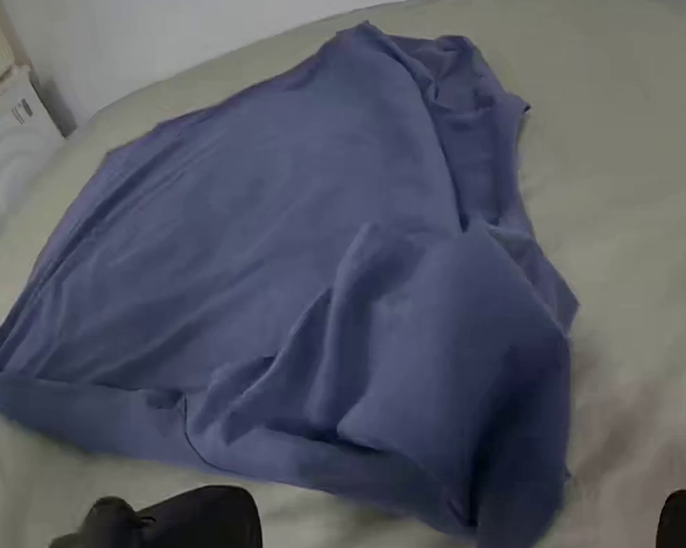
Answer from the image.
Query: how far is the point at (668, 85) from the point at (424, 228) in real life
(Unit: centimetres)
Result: About 29.3 centimetres
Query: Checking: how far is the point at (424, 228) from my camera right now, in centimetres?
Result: About 22.3 centimetres
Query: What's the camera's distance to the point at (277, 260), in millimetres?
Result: About 254 millimetres
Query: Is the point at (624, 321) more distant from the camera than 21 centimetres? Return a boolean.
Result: False
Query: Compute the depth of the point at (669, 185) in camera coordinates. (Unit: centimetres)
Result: About 18.5 centimetres
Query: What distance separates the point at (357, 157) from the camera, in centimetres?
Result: About 30.1 centimetres
